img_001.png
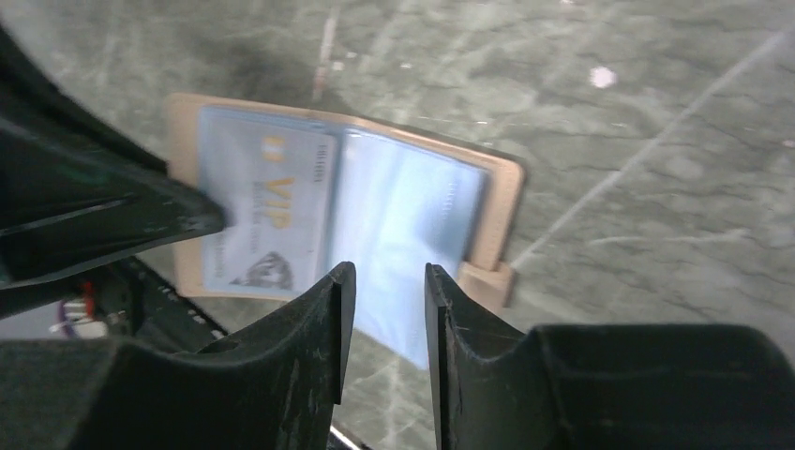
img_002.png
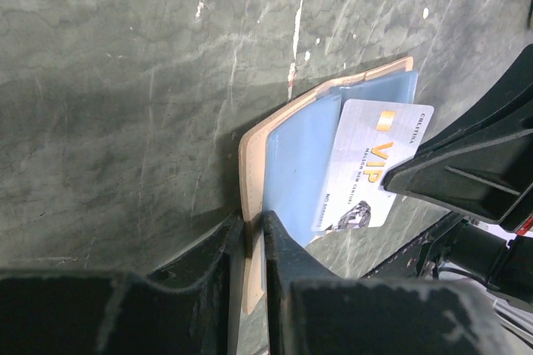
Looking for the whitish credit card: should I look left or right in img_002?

right

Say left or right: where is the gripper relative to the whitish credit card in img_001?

right

